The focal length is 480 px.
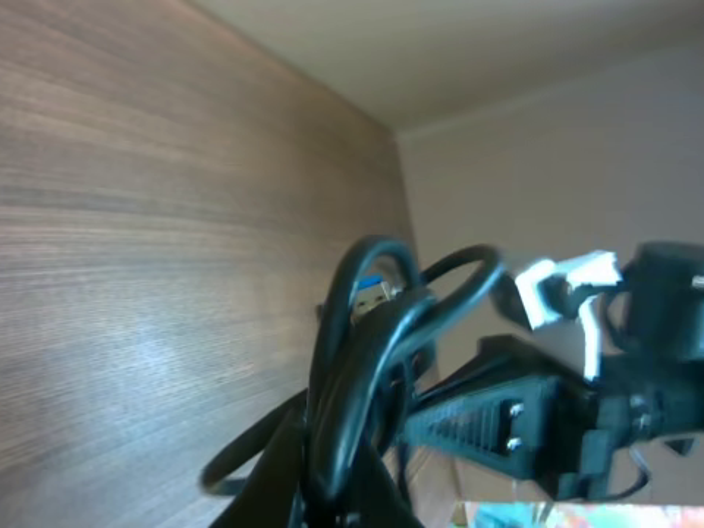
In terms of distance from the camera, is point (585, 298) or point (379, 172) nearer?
point (585, 298)

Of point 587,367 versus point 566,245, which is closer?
point 587,367

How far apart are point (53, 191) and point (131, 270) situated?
0.256 ft

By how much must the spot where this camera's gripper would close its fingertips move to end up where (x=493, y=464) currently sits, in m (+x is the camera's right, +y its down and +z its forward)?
(0.088, 0.081, 0.183)

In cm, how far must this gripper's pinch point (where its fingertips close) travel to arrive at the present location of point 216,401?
34.4

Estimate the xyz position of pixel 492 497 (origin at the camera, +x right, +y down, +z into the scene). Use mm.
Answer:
(283, 476, 976)

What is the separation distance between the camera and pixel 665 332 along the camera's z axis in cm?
29.2

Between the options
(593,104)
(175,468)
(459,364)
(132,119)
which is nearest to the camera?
(175,468)

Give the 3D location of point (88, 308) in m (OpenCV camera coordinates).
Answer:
(-0.181, 0.031, 0.316)

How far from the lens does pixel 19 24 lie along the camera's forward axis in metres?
0.305

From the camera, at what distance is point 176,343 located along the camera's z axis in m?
0.381

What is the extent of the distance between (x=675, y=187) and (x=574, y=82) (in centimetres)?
25.4

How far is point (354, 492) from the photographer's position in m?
0.062

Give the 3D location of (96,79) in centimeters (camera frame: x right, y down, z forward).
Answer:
(-19.7, -14.2, 35.3)

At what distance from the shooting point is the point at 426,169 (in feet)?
3.345

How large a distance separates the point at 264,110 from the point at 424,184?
1.718 ft

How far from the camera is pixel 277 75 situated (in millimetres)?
612

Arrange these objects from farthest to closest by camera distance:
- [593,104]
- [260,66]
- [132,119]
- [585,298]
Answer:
1. [593,104]
2. [260,66]
3. [132,119]
4. [585,298]

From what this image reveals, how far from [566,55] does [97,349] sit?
0.815 metres

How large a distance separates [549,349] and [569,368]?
1.7cm

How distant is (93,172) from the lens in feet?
1.107

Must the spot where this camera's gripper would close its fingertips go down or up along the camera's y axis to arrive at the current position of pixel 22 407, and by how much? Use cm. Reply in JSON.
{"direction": "down", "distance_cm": 5.0}

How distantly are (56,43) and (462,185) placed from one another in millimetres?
792

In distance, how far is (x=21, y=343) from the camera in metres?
0.272

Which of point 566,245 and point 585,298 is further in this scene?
point 566,245

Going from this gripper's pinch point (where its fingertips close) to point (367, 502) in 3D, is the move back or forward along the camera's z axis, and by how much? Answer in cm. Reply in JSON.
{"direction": "back", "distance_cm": 3.6}

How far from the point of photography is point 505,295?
0.973 feet
